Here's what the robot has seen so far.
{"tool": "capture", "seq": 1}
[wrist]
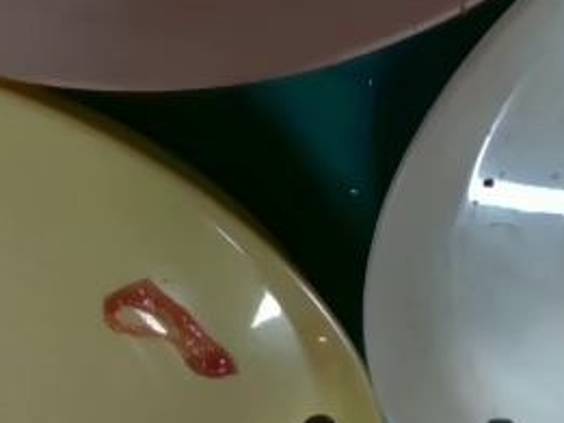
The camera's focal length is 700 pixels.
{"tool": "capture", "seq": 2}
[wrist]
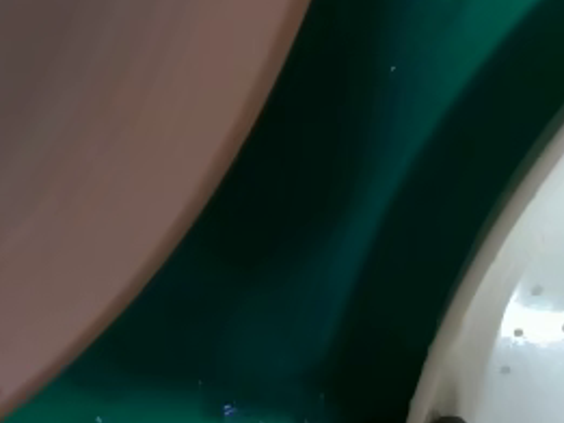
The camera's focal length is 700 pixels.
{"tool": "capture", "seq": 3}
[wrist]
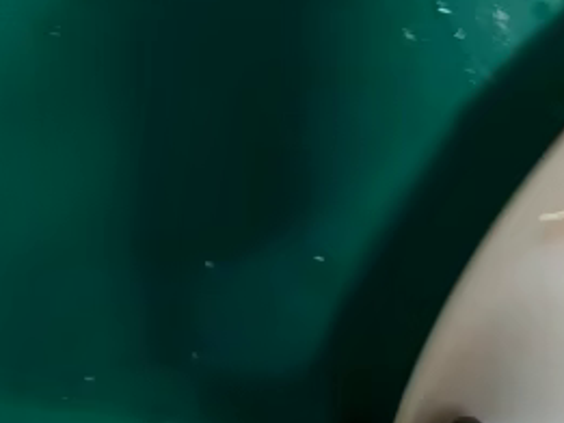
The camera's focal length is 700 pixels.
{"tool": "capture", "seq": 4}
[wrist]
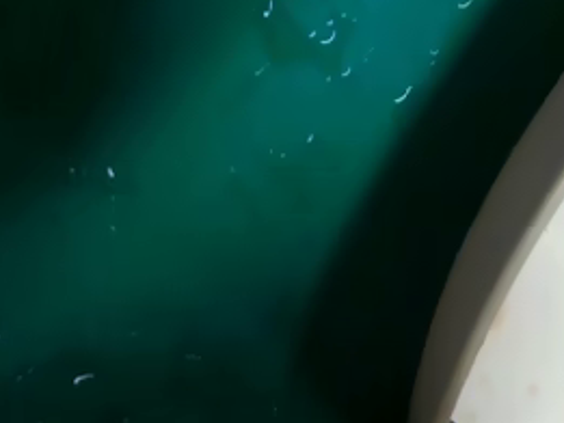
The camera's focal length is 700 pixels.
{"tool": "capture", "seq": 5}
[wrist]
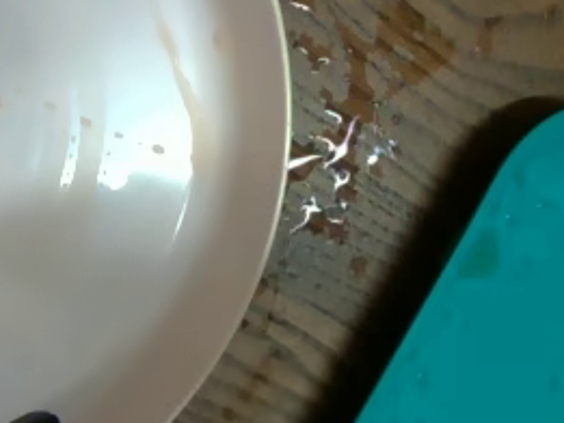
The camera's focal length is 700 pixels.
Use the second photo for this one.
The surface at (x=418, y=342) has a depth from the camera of nine centimetres.
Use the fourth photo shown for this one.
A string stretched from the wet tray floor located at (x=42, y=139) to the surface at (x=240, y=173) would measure two centimetres.
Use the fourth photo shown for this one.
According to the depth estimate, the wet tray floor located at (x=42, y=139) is seven centimetres from the camera.
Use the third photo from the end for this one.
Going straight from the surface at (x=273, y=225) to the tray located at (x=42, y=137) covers three centimetres.
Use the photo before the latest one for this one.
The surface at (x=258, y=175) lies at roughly eight centimetres from the camera.
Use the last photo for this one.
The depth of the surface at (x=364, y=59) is nineteen centimetres.
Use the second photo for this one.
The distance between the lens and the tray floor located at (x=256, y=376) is ten centimetres.
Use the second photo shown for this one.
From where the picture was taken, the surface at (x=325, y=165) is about eight centimetres away.
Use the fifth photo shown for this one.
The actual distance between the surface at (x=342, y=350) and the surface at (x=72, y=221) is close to eight centimetres.
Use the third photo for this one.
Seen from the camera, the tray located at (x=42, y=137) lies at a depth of nine centimetres.
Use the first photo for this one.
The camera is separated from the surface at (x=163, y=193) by thirteen centimetres.
